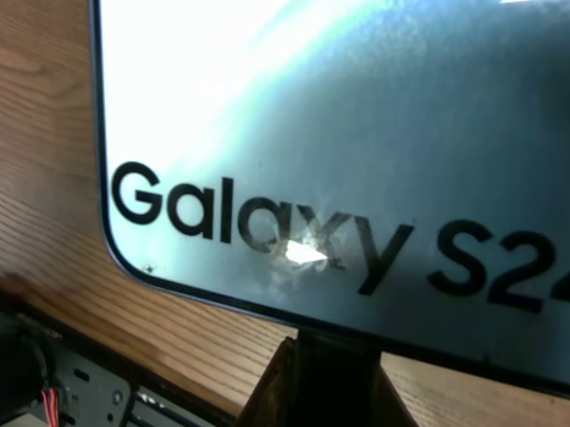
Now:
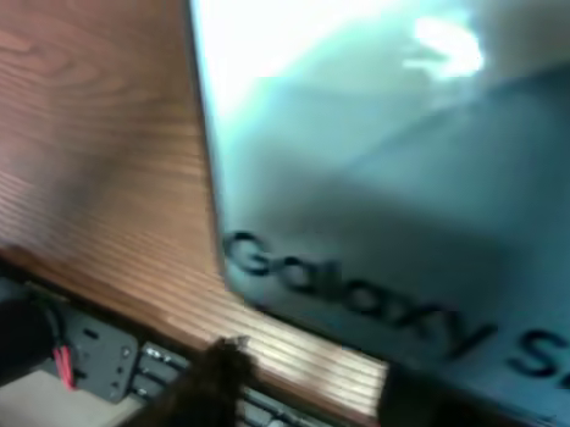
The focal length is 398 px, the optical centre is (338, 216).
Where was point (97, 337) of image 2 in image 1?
[87, 379]
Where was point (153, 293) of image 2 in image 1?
[150, 330]
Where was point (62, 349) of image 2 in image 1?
[50, 391]
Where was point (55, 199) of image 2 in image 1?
[55, 225]
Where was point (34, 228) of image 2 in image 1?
[33, 256]
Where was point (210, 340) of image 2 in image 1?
[212, 387]
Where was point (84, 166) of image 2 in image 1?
[86, 191]
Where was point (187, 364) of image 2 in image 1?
[183, 413]
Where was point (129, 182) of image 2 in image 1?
hidden
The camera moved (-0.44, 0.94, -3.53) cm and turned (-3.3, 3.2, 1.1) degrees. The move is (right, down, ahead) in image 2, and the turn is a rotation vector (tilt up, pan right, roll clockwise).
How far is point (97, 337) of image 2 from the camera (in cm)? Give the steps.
In image 1: (87, 379)
Lens distortion: small
With the camera's turn undone = (87, 379) rotated by (3.3, -3.2, -1.1) degrees = (64, 363)
Parallax in x = 64 - 97 = -33 px
Pixels from centre = 64 - 338 = -274 px
Depth = (focal length × move right - pixels from centre × move ahead) / parallax = (398 × (-0.44) - (-274) × (-3.53)) / (-33) = (-175.12 - 967.22) / (-33) = -1142.34 / (-33) = 34.6 cm
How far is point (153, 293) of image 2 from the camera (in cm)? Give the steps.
In image 1: (150, 330)
Lens distortion: small
With the camera's turn undone = (150, 330) rotated by (3.3, -3.2, -1.1) degrees = (127, 312)
Parallax in x = 127 - 153 = -26 px
Pixels from centre = 127 - 338 = -211 px
Depth = (focal length × move right - pixels from centre × move ahead) / parallax = (398 × (-0.44) - (-211) × (-3.53)) / (-26) = (-175.12 - 744.83) / (-26) = -919.95 / (-26) = 35.4 cm
